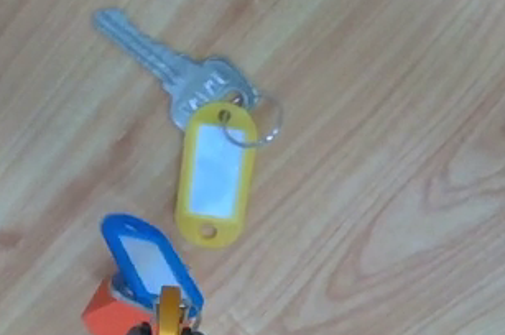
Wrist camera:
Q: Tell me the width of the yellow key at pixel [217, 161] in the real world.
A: 2.1 cm
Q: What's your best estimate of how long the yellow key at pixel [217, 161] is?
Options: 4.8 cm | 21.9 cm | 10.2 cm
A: 4.8 cm
